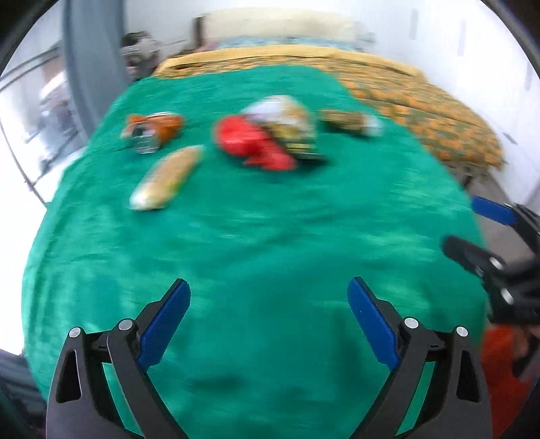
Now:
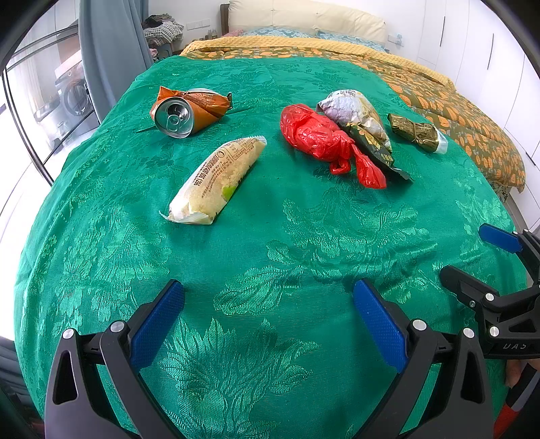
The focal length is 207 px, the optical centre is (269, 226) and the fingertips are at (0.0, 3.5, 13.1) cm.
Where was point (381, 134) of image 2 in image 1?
[300, 128]
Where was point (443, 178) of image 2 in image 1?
[365, 156]
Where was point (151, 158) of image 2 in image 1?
[127, 170]
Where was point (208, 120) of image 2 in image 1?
[168, 137]
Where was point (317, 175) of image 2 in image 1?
[242, 167]
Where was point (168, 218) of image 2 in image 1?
[130, 208]
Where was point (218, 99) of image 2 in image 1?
[175, 119]
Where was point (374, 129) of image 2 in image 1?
[294, 125]
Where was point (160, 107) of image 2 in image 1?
[132, 130]
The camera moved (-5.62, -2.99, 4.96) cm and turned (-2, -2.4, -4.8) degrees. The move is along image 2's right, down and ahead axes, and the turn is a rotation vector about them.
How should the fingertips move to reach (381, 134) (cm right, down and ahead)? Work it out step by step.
In image 1: (300, 128)
Lens distortion: too large to triangulate
Depth ≈ 17.2 cm
Right of the camera ≈ 11.4 cm
Down from the camera ≈ -9.2 cm
Offset = (right, down, depth) − fingertips = (11.4, -9.2, 17.2) − (0.0, 3.5, 13.1) = (11.4, -12.7, 4.1) cm
If I closed now, would that point be between the fingertips? no
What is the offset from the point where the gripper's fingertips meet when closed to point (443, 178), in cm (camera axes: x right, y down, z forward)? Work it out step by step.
In image 1: (365, 156)
Lens distortion: too large to triangulate
Depth ≈ 17.5 cm
Right of the camera ≈ 20.7 cm
Down from the camera ≈ -5.6 cm
Offset = (right, down, depth) − fingertips = (20.7, -5.6, 17.5) − (0.0, 3.5, 13.1) = (20.7, -9.1, 4.4) cm
If I closed now, would that point be between the fingertips? no
